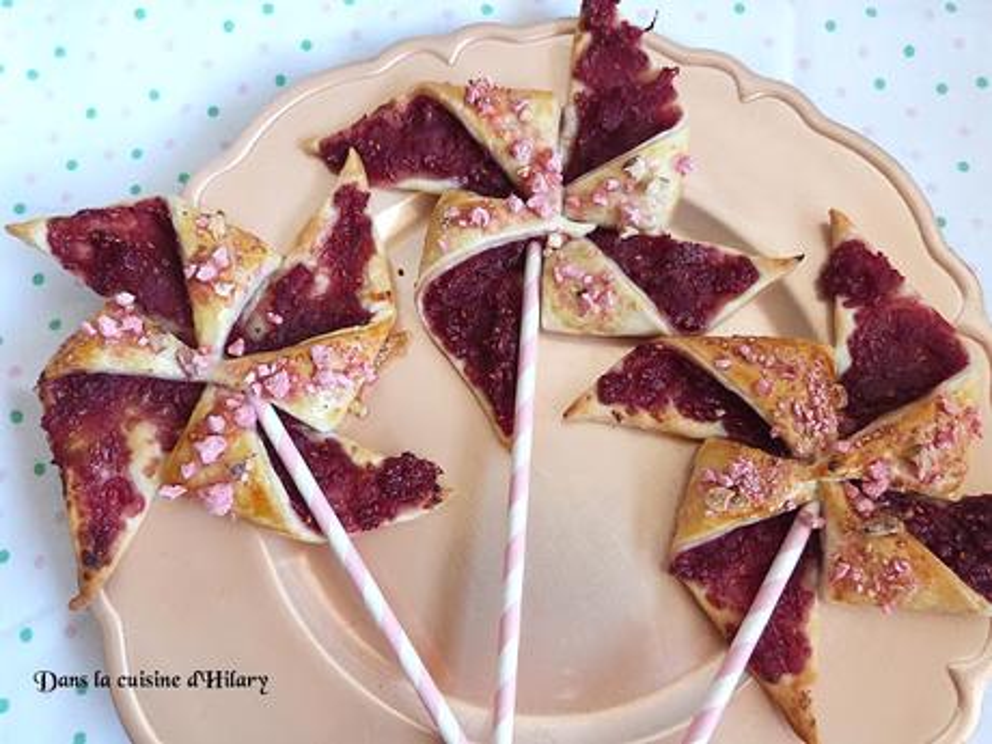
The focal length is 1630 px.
Checking: how far is the puff pastry pinwheel seen at [212, 369] from the pink striped straw seen at [361, 576]?
A: 7.3 centimeters B: 1.6 centimeters C: 15.6 centimeters D: 3.4 centimeters

A

From the camera, how far is the puff pastry pinwheel seen at [212, 369]?
A: 26.9 centimeters B: 46.2 centimeters C: 15.7 centimeters

B

How much distance separates the camera from the surface at [600, 466]?
A: 22.3 centimeters B: 47.1 centimeters C: 99.4 centimeters D: 10.6 centimeters

B

Measure how far the surface at [326, 367] and the surface at [880, 397] are from each other.
A: 15.8 centimeters B: 31.9 centimeters C: 7.8 centimeters D: 64.3 centimeters

A

Along the viewing direction, how far away is the pink striped straw seen at [361, 576]?
A: 27.4 centimeters B: 73.1 centimeters C: 44.8 centimeters

C

Does the surface at [725, 242] sit beyond the 110 centimeters mark from the camera?
A: Yes B: No

B

Camera distance of the surface at [880, 397]?
A: 46.6 centimeters B: 91.6 centimeters C: 65.3 centimeters D: 128.5 centimeters

A

Give an estimate of the distance between the surface at [725, 242] and the surface at [600, 466].
A: 16.3 centimeters B: 7.9 centimeters C: 33.9 centimeters D: 70.2 centimeters

B

